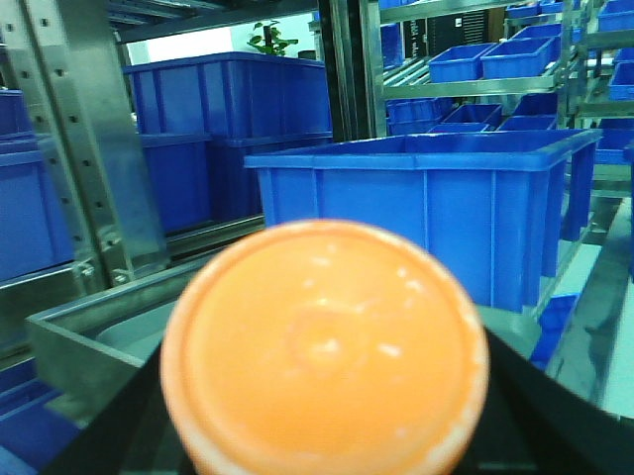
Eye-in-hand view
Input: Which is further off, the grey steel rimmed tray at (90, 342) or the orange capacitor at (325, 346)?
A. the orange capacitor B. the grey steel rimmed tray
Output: B. the grey steel rimmed tray
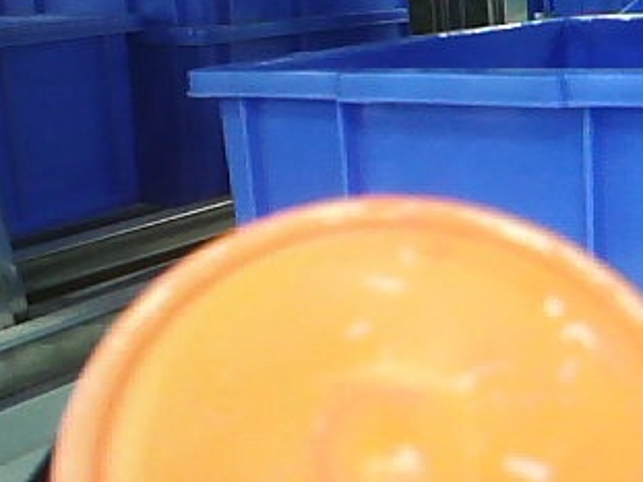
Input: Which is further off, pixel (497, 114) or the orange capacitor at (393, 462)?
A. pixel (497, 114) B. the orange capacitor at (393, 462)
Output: A. pixel (497, 114)
